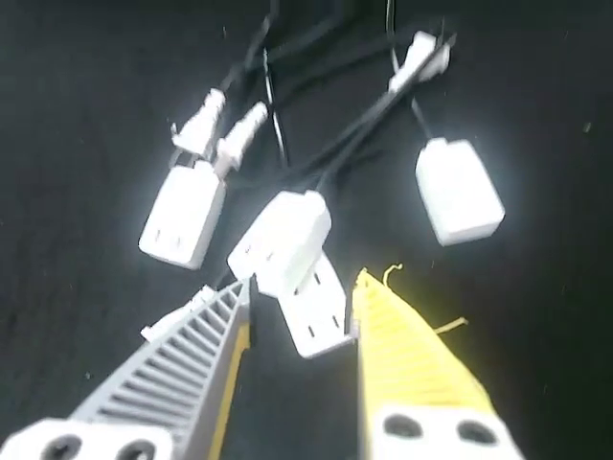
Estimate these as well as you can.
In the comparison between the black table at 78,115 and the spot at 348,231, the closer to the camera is the spot at 348,231.
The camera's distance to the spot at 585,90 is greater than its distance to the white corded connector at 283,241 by 6.1 centimetres.
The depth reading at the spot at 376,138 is 26.2 centimetres.
